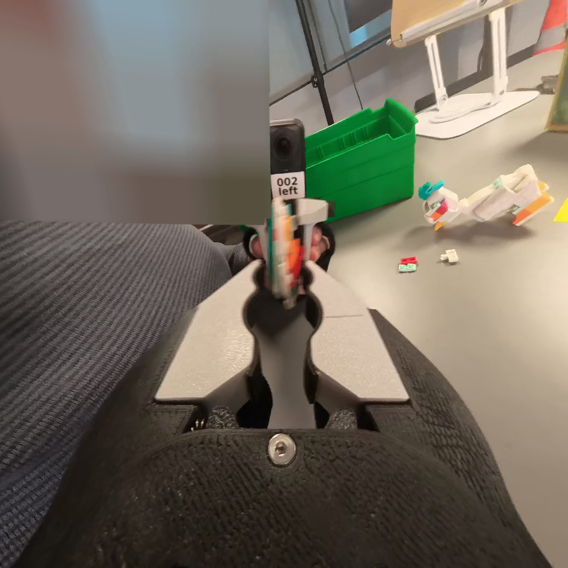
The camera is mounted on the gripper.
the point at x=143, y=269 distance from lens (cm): 16.7
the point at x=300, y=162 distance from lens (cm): 26.3
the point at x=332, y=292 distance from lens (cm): 10.4
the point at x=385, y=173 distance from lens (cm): 33.9
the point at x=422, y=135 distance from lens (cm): 50.4
